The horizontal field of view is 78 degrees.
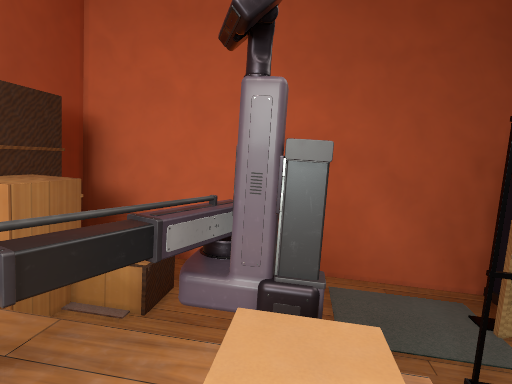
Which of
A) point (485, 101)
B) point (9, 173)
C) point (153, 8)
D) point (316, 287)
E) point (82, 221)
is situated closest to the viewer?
point (316, 287)

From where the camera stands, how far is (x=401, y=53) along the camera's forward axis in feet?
9.855

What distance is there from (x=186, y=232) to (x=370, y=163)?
108.69 inches

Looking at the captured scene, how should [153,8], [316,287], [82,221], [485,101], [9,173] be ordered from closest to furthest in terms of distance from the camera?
[316,287] → [9,173] → [485,101] → [153,8] → [82,221]

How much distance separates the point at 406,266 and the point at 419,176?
3.010 ft

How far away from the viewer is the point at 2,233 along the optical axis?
1.827 metres

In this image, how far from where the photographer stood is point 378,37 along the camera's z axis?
3021 mm

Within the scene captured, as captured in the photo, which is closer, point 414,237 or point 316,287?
point 316,287

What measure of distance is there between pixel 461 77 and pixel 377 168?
1.116 metres

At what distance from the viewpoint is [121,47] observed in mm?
3423

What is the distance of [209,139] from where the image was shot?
132.84 inches

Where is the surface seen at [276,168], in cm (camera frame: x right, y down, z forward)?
(4.8, -5.5, 73.9)

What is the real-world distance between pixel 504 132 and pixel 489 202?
26.22 inches

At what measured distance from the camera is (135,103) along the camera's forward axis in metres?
3.461

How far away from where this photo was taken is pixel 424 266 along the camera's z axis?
3.165 m

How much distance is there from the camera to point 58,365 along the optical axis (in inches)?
22.65

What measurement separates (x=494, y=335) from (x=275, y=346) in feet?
8.843

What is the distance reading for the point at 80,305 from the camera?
7.673ft

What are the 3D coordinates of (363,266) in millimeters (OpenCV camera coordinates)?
(1113, 772, 3258)

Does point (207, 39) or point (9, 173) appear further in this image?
point (207, 39)

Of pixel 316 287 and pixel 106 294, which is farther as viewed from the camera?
pixel 106 294

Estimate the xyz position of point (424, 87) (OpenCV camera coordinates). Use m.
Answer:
(1.609, -0.998, 3.003)

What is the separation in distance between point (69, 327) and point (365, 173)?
2935 millimetres
